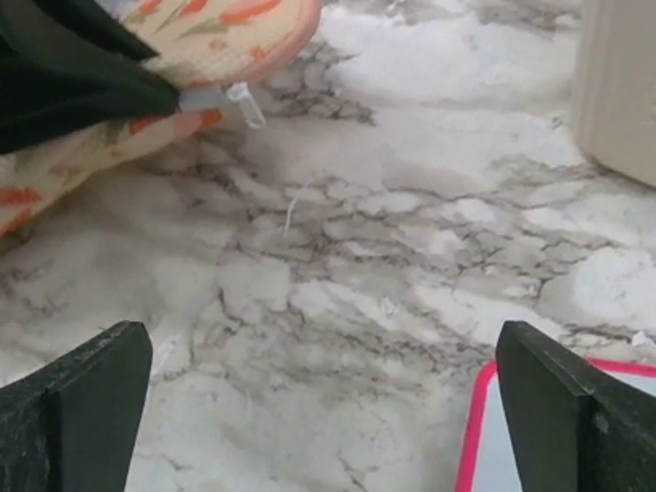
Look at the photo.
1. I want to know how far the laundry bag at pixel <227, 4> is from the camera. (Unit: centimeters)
32.1cm.
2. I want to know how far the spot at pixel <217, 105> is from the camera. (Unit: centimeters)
28.8cm.
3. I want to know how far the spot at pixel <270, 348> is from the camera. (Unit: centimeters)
35.9cm.
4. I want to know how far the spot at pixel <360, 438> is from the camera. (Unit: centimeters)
32.9cm.
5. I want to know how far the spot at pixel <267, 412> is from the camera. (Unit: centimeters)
34.4cm.
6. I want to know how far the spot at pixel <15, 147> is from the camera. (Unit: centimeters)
26.3cm.
